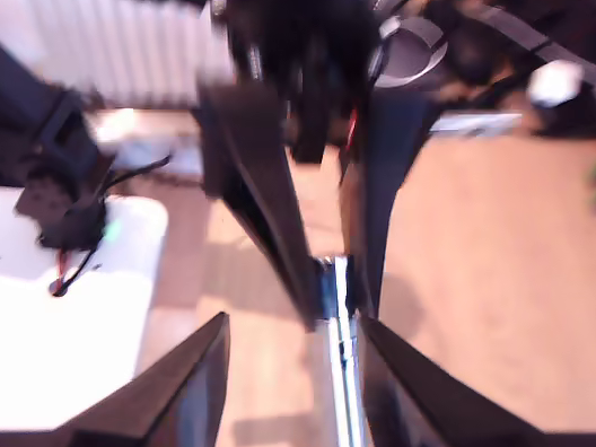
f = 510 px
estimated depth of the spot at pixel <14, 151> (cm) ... 37.8
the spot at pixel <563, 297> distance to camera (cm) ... 51.7
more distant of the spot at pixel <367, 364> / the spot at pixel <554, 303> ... spot at pixel <554, 303>
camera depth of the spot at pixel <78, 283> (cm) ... 47.6
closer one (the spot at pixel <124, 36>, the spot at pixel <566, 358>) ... spot at pixel <566, 358>
